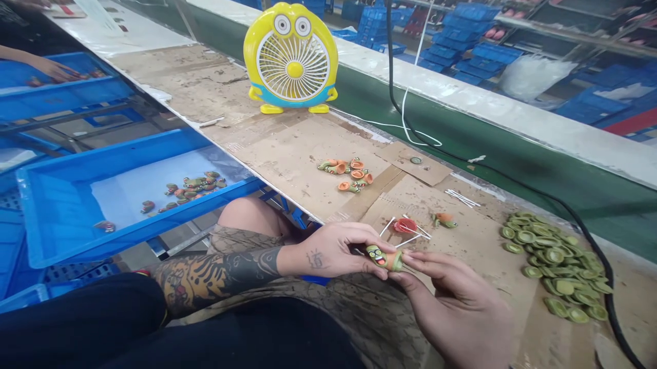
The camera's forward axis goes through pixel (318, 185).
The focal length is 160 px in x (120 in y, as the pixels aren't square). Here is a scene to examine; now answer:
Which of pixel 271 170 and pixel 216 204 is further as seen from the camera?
pixel 216 204

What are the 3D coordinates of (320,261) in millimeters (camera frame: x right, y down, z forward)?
(2, 123, 195)

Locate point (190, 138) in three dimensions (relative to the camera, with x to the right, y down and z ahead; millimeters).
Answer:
(-524, -260, 657)

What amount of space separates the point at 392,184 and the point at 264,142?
380mm

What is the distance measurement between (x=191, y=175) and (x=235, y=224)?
407 millimetres

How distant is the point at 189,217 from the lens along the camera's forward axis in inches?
21.21

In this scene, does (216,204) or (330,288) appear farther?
(216,204)

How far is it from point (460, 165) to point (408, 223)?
34.5cm

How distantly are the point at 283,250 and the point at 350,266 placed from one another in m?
0.093

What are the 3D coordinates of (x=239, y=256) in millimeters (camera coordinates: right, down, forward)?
(-118, 141, 240)

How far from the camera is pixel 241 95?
57.2 cm

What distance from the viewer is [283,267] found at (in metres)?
0.210

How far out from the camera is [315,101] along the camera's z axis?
0.509 m

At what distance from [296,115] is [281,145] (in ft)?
0.593

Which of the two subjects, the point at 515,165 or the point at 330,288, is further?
the point at 515,165

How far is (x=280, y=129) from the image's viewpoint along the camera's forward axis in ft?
1.597

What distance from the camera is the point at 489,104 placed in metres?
0.737

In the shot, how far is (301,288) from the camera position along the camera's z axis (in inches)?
14.52

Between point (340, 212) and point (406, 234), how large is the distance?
0.497 feet

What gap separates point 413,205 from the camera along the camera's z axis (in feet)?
1.273

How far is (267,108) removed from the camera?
523 mm
